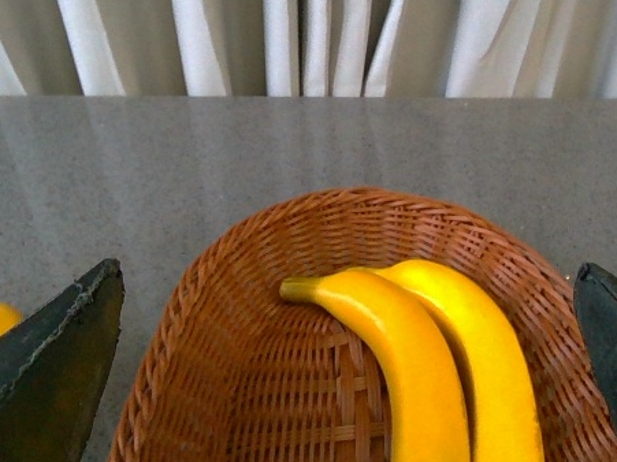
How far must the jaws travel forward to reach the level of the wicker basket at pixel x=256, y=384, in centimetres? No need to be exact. Around 14 centimetres to go.
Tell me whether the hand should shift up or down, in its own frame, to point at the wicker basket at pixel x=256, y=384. The gripper should go down.
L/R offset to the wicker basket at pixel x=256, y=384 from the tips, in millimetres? Close to 37 millimetres to the left.
